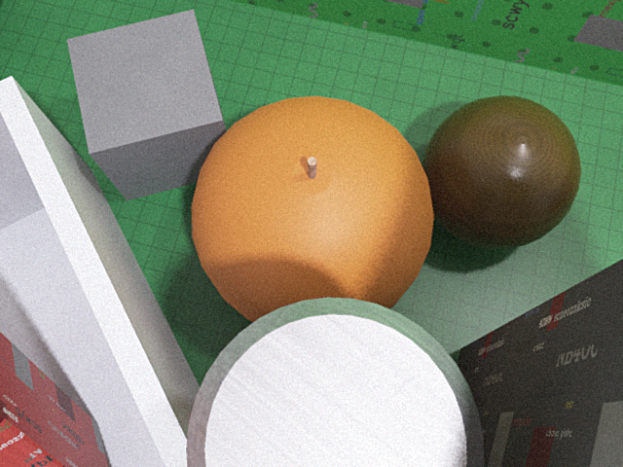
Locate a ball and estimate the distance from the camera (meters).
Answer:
[501, 171], 0.211 meters

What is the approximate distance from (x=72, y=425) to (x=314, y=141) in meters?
0.122

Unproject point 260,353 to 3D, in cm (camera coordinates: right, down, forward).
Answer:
(-0.9, 2.2, 11.5)

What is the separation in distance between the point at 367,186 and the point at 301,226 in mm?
23

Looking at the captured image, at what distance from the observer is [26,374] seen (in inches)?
7.68

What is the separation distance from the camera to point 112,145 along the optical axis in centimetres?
22.1

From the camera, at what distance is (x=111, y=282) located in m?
0.179

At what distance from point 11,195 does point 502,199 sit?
7.05 inches

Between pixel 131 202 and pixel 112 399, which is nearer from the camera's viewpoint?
pixel 112 399

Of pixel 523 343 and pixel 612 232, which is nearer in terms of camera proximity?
pixel 523 343

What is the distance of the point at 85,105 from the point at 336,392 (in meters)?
0.159

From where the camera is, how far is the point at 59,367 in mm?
243

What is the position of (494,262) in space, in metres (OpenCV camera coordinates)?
(0.074, 0.012, 0.258)

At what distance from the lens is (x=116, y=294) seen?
0.583 feet

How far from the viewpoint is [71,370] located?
0.796 feet

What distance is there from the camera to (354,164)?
189 mm

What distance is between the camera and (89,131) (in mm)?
223

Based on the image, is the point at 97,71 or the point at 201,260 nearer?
the point at 201,260
